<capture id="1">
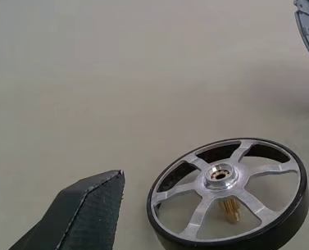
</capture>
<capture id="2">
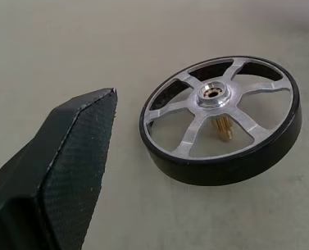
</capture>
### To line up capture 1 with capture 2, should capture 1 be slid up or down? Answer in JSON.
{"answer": "up"}

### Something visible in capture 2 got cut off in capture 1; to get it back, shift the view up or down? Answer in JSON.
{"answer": "down"}

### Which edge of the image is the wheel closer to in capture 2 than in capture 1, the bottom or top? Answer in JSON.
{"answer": "top"}

